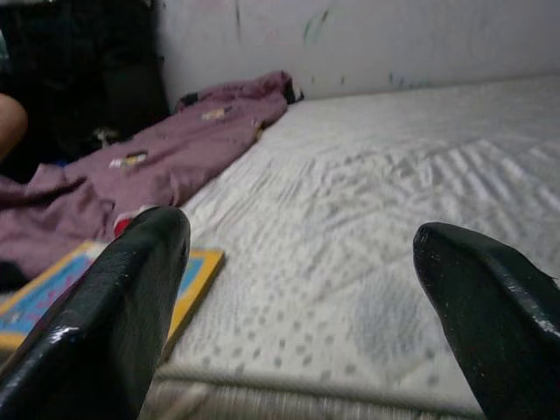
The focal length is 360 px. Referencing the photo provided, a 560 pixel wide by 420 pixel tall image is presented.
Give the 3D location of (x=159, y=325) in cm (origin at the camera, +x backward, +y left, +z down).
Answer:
(-7.9, 2.7, 2.6)

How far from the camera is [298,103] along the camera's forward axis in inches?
53.94

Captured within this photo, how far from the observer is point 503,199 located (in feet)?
1.419

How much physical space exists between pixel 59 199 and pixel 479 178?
0.573 m

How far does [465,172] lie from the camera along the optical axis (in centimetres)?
52.3

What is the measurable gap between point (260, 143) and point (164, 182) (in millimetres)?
351

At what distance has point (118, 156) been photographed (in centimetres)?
87.8

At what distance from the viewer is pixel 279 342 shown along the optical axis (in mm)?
275

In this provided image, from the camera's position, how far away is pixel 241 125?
96.8 cm

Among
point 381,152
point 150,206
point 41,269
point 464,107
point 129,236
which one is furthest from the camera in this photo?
point 464,107

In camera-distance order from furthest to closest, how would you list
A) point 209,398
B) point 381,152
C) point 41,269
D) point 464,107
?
point 464,107 > point 381,152 > point 41,269 > point 209,398

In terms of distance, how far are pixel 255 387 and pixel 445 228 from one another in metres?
0.203

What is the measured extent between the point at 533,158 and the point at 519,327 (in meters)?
0.599

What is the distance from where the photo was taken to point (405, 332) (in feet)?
0.866

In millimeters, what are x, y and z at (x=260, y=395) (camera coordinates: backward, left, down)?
(-242, 14, 126)

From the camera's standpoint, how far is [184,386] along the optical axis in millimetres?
258

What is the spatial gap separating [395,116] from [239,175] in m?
0.488

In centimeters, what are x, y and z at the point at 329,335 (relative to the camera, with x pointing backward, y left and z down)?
(-27.3, -3.8, 9.7)

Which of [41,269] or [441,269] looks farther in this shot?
[41,269]

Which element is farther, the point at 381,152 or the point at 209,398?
the point at 381,152

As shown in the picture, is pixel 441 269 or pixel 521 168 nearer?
pixel 441 269

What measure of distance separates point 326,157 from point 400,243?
13.66 inches

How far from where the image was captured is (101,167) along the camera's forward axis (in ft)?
2.588
